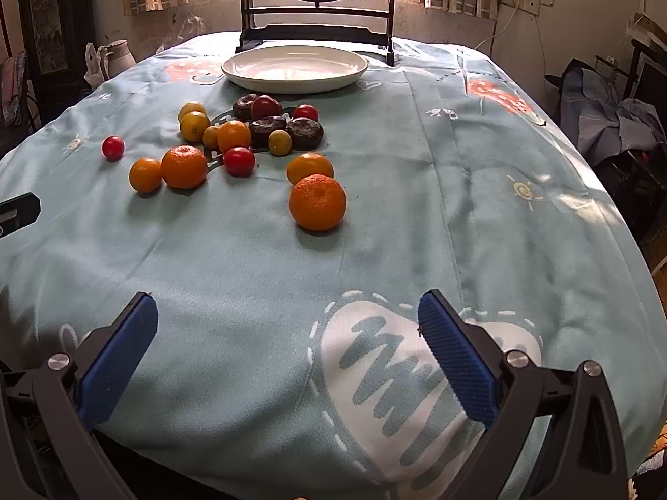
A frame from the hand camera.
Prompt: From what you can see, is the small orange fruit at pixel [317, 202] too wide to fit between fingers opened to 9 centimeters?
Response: No.

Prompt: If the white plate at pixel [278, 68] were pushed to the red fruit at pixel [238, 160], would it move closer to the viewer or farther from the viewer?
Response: Closer.

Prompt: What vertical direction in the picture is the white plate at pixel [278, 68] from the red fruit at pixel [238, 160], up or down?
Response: Up.

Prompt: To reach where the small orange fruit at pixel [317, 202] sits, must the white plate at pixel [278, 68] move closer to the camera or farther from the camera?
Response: Closer.

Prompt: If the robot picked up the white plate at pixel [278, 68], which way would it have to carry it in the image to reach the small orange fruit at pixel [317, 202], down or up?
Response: Down.

